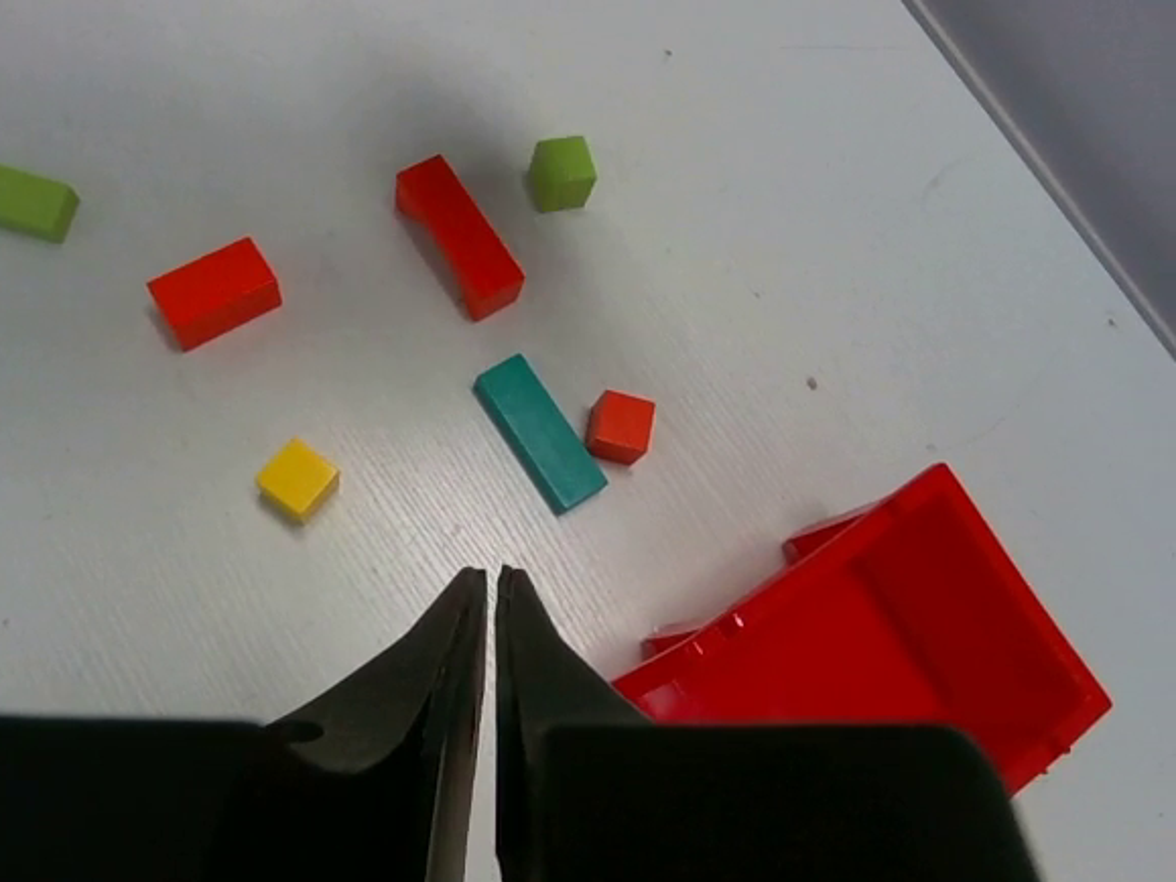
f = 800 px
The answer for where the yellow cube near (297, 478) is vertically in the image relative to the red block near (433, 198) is down.
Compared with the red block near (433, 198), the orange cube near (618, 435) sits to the right in the photo.
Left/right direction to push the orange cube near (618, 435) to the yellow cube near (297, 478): left.
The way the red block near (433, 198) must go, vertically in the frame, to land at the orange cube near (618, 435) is down.
